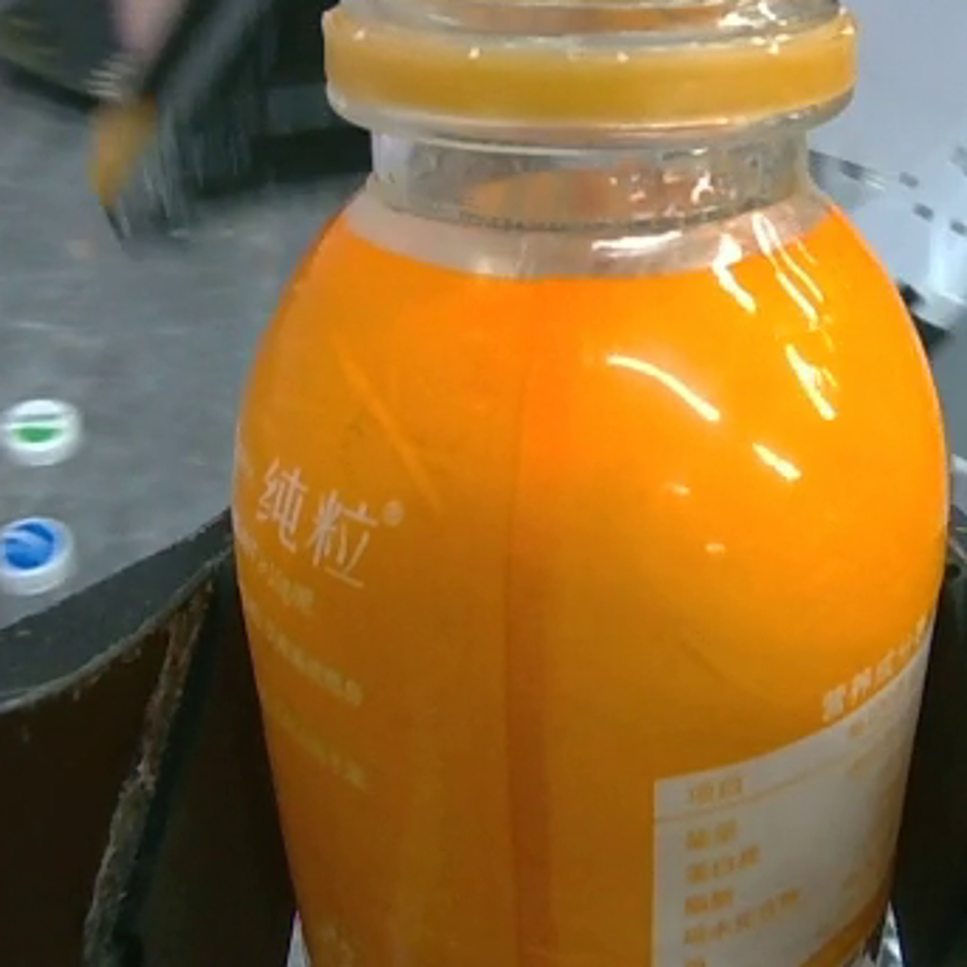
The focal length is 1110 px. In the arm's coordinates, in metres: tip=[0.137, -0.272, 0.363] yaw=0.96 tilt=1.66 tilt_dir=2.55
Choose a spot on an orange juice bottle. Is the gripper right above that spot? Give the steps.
Orange juice bottle: pixel (590, 491)
Where the gripper would land: below the image
Offset right in the image ≈ -0.014 m
Offset up in the image ≈ -0.050 m (measured parallel to the ground, though from here the point appears above the landing spot)
Image right, in the arm's axes = (cos(yaw), sin(yaw)) = (cos(0.96), sin(0.96)) = (0.574, 0.819)
Image up, in the arm's axes = (-sin(yaw), cos(yaw)) = (-0.819, 0.574)
Move = offset right * image right + offset up * image up = -0.014 * (0.574, 0.819) + (-0.050) * (-0.819, 0.574) = (0.033, -0.040) m
Goal = tip + move = (0.137, -0.272) + (0.033, -0.040) = (0.170, -0.312) m
Distance to move = sqrt(0.033^2 + (-0.040)^2) = 0.052 m
Lined up (within 0.02 m)? 0.052 >= 0.02, so no
